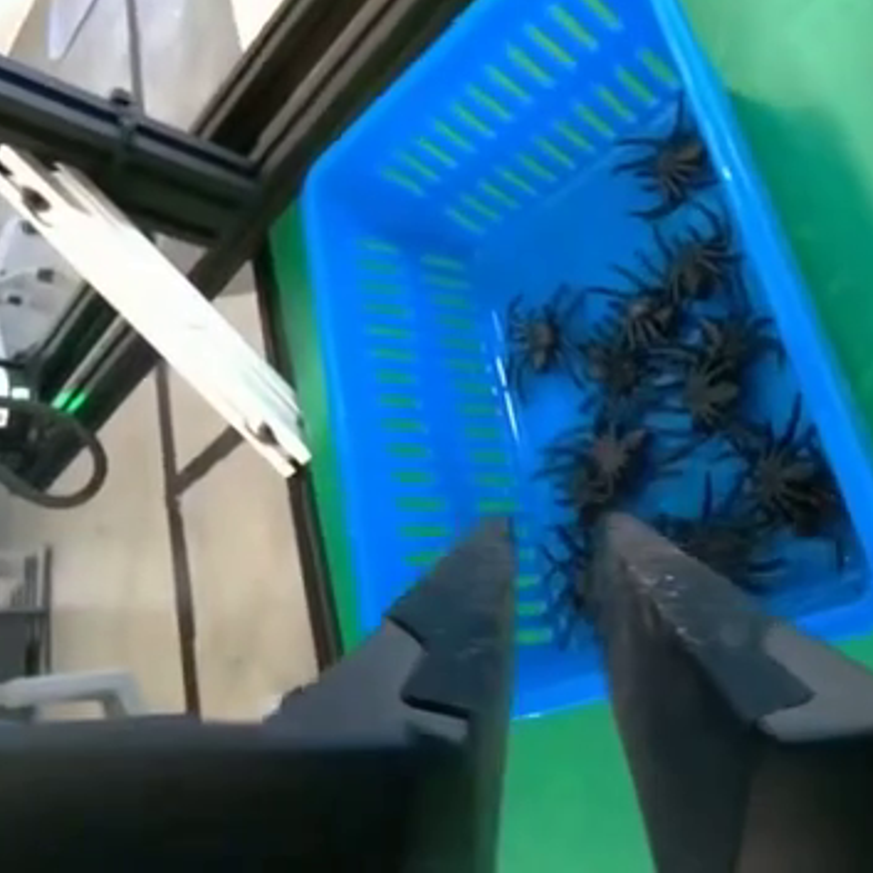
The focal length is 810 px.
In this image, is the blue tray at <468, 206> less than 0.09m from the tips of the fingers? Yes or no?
no
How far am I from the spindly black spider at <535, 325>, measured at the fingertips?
12.8cm
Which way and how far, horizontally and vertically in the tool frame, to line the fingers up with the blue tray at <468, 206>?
2.0cm to the left, 3.4cm up
